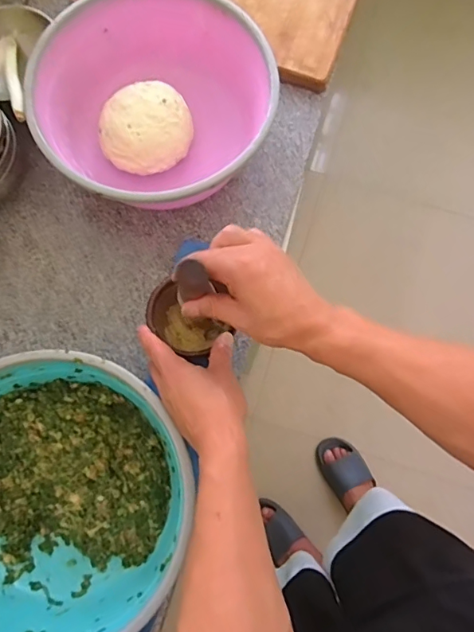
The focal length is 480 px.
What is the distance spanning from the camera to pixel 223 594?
0.326 m

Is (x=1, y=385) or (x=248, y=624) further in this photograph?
(x=1, y=385)

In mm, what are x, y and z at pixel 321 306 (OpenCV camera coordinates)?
(74, -8, 425)

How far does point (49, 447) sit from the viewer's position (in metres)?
0.521

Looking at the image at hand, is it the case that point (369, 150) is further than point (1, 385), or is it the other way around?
point (369, 150)

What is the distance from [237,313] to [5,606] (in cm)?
40.2

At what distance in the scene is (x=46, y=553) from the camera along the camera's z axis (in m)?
0.549

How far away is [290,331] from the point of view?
1.325ft

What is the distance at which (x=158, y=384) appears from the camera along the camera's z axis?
0.487m

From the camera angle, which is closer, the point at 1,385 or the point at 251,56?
the point at 1,385

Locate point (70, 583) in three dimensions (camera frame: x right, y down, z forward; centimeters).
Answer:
(-18.7, 30.0, 53.8)

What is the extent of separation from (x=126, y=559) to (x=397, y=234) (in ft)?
4.374

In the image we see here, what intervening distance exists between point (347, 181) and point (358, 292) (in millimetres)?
365

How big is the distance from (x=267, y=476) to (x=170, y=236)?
2.997 feet

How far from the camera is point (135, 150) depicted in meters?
0.614

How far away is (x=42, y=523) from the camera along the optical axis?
21.66 inches

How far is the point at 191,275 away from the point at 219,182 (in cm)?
19.7

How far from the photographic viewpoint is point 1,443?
546mm

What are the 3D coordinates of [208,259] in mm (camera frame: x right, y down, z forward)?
(-24, -48, 411)

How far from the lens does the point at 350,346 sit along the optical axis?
1.299ft

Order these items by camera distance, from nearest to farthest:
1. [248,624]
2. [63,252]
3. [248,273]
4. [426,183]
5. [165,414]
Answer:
1. [248,624]
2. [248,273]
3. [165,414]
4. [63,252]
5. [426,183]

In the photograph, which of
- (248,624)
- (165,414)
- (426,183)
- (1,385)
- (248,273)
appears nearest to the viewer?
(248,624)

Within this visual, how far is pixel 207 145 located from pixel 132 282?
0.219 m
